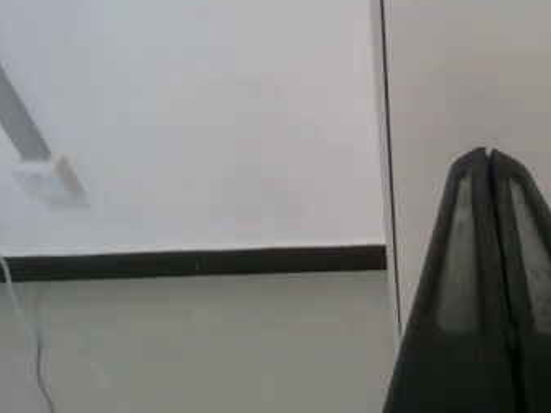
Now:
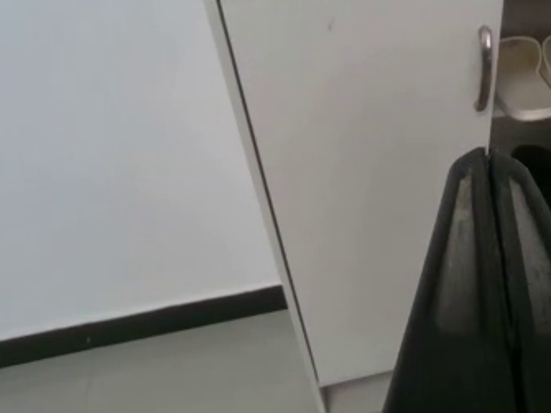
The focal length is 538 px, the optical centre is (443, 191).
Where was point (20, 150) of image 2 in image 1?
[168, 78]
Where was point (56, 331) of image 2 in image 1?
[171, 254]
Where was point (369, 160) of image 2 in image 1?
[493, 114]
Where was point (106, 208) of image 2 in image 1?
[230, 143]
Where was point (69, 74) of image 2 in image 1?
[220, 11]
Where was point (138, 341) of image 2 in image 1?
[239, 276]
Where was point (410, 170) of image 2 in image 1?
[532, 131]
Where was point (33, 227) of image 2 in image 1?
[167, 153]
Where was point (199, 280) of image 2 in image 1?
[301, 227]
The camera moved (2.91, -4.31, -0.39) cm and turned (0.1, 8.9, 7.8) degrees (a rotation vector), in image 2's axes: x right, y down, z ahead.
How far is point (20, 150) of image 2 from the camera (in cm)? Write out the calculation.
In image 1: (168, 78)
Lens distortion: small
With the camera's turn undone = (168, 78) rotated by (-0.1, -8.9, -7.8) degrees = (38, 116)
Parallax in y = 116 - 150 = -34 px
Pixels from centre = 116 - 191 = -75 px
Depth = (focal length * move down - pixels from centre * move ahead) / parallax = (538 * (-4.31) - (-75) * (-0.39)) / (-34) = (-2318.78 - 29.25) / (-34) = -2348.03 / (-34) = 69.1 cm
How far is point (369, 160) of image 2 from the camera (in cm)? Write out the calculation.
In image 1: (493, 114)
Lens distortion: small
With the camera's turn undone = (493, 114) rotated by (-0.1, -8.9, -7.8) degrees = (399, 115)
Parallax in y = 115 - 160 = -45 px
Pixels from centre = 115 - 191 = -76 px
Depth = (focal length * move down - pixels from centre * move ahead) / parallax = (538 * (-4.31) - (-76) * (-0.39)) / (-45) = (-2318.78 - 29.64) / (-45) = -2348.42 / (-45) = 52.2 cm
